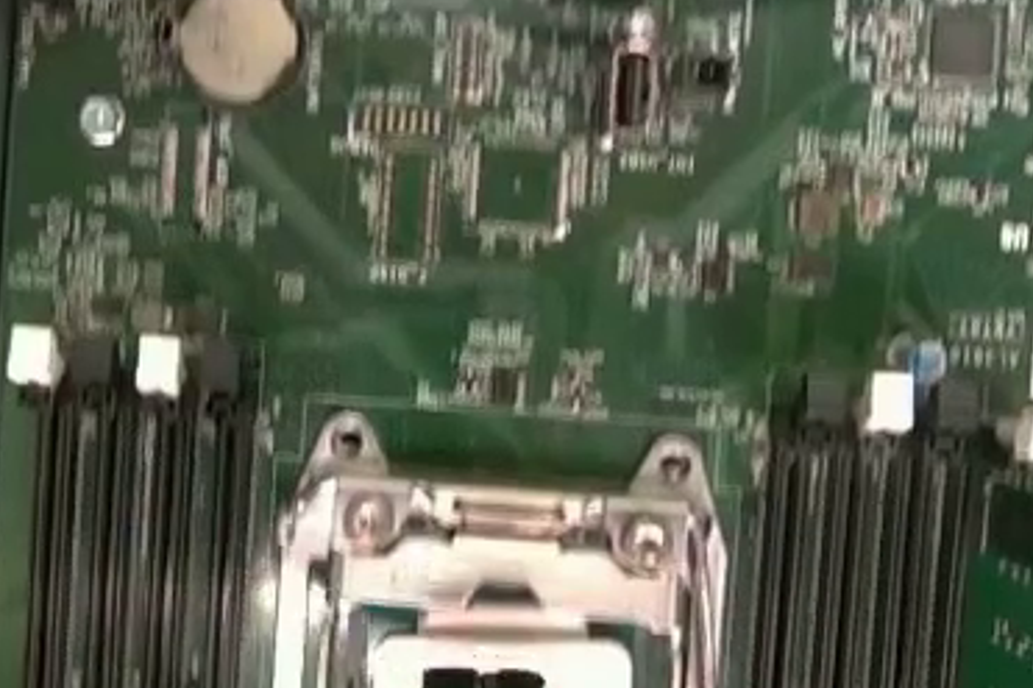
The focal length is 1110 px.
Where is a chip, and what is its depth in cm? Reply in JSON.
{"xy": [964, 34], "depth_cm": 18.7}
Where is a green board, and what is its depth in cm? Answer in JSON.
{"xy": [847, 188], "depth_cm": 18.6}
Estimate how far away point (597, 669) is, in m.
0.181
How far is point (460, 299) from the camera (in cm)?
18.9
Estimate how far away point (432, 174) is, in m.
0.189
